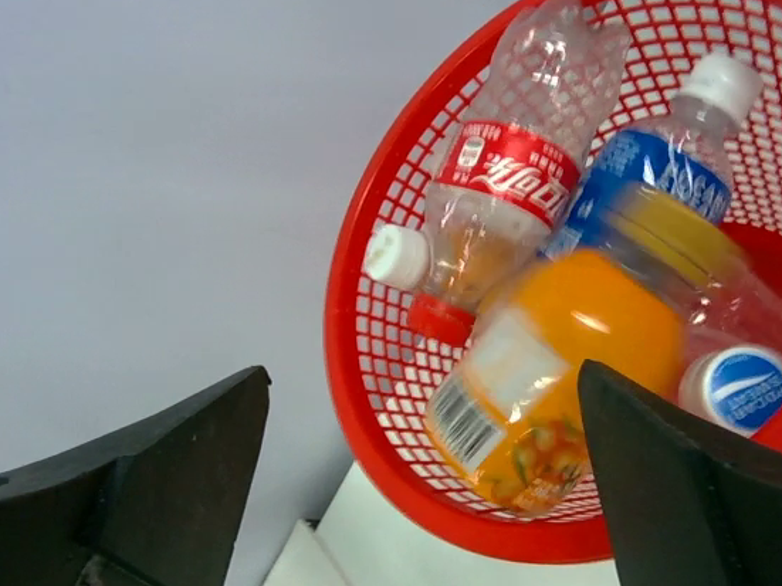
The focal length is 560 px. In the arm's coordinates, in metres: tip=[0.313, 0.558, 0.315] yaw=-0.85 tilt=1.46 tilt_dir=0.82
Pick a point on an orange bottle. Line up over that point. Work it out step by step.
Orange bottle: pixel (554, 365)
Where the gripper would land: (520, 423)
Gap right in the picture ≈ 0.014 m
Gap up in the picture ≈ 0.017 m
Picture right, in the arm's axes = (cos(yaw), sin(yaw)) = (cos(-0.85), sin(-0.85)) = (0.660, -0.751)
Picture up, in the arm's axes = (-sin(yaw), cos(yaw)) = (0.751, 0.660)
Move = gap right × picture right + gap up × picture up = 0.014 × (0.660, -0.751) + 0.017 × (0.751, 0.660) = (0.022, 0.001) m
New position = tip + move = (0.313, 0.558) + (0.022, 0.001) = (0.335, 0.559) m
Distance to move = √(0.022² + 0.001²) = 0.022 m
Lined up to begin with (within 0.02 m)? 0.022 ≥ 0.02, so no
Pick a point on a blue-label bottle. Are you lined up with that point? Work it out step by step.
Blue-label bottle: pixel (649, 159)
Where the gripper would land: (520, 423)
Gap right in the picture ≈ 0.054 m
Gap up in the picture ≈ 0.099 m
Picture right, in the arm's axes = (cos(yaw), sin(yaw)) = (cos(-0.85), sin(-0.85)) = (0.660, -0.751)
Picture up, in the arm's axes = (-sin(yaw), cos(yaw)) = (0.751, 0.660)
Move = gap right × picture right + gap up × picture up = 0.054 × (0.660, -0.751) + 0.099 × (0.751, 0.660) = (0.110, 0.025) m
New position = tip + move = (0.313, 0.558) + (0.110, 0.025) = (0.423, 0.583) m
Distance to move = √(0.110² + 0.025²) = 0.113 m
Lined up (within 0.02 m)? 0.113 ≥ 0.02, so no
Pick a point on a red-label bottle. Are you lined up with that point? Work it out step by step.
Red-label bottle: pixel (507, 175)
Where the gripper would land: (520, 423)
Gap right in the picture ≈ 0.005 m, after correcting for the viewing angle (in raw pixels, the point is left of the landing spot)
Gap up in the picture ≈ 0.102 m
Picture right, in the arm's axes = (cos(yaw), sin(yaw)) = (cos(-0.85), sin(-0.85)) = (0.660, -0.751)
Picture up, in the arm's axes = (-sin(yaw), cos(yaw)) = (0.751, 0.660)
Move = gap right × picture right + gap up × picture up = 0.005 × (0.660, -0.751) + 0.102 × (0.751, 0.660) = (0.080, 0.064) m
New position = tip + move = (0.313, 0.558) + (0.080, 0.064) = (0.393, 0.622) m
Distance to move = √(0.080² + 0.064²) = 0.102 m
Lined up (within 0.02 m)? 0.102 ≥ 0.02, so no
